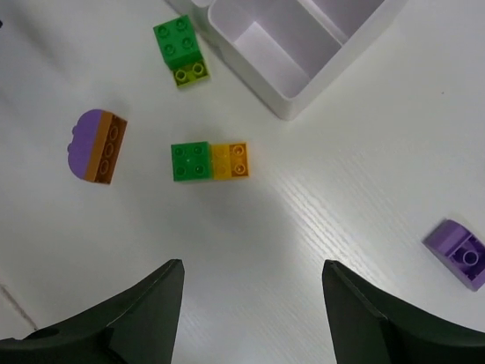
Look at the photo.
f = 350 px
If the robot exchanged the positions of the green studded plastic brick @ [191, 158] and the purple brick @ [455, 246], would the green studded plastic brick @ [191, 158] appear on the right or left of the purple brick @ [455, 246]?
Right.
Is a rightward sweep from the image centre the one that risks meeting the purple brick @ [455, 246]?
Yes.
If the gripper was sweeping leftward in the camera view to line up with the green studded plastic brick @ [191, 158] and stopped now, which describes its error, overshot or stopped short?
Stopped short.
